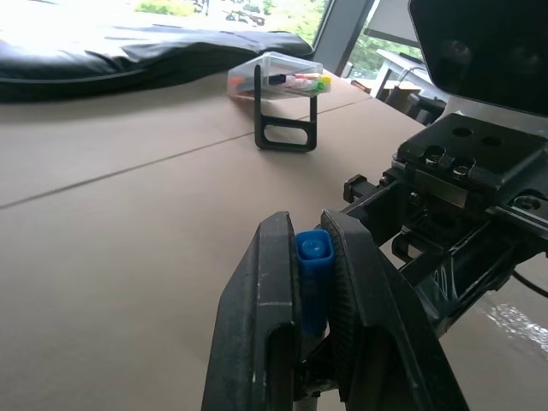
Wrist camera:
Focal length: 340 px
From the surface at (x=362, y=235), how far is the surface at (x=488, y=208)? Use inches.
Roughly 2.0 in.
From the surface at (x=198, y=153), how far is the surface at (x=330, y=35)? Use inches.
Roughly 30.2 in.
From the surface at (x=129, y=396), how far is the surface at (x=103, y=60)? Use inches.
Roughly 12.1 in.
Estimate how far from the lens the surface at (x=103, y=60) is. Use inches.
The surface at (x=103, y=60) sits about 12.9 in away.
